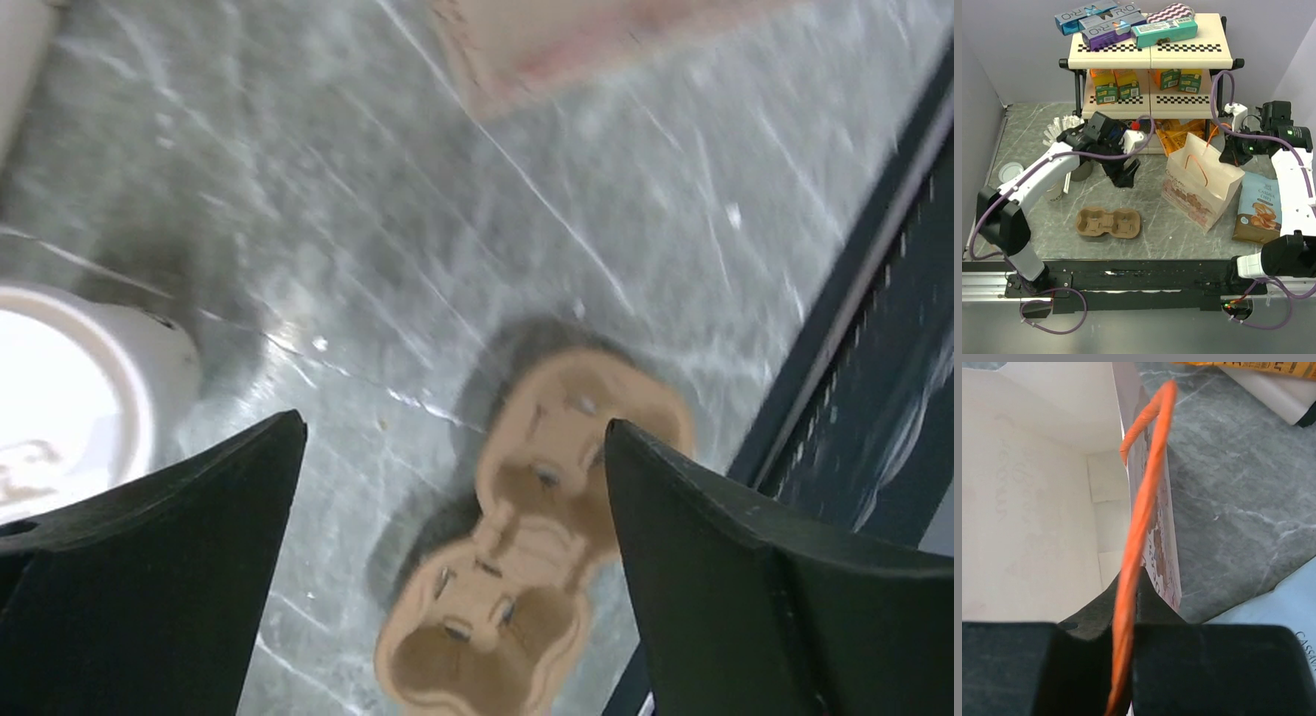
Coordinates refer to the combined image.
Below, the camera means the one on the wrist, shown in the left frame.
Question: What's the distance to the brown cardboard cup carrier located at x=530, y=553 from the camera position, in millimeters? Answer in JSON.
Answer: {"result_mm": 298}

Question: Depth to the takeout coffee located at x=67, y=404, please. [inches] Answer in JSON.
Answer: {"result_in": 7.2}

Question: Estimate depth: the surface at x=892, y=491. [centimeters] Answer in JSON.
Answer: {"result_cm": 38.1}

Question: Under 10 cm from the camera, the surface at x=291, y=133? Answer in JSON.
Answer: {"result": false}

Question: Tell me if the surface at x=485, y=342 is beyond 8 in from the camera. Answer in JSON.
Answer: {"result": true}

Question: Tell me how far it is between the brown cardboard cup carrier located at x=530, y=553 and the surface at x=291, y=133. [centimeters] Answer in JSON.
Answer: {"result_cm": 24.3}

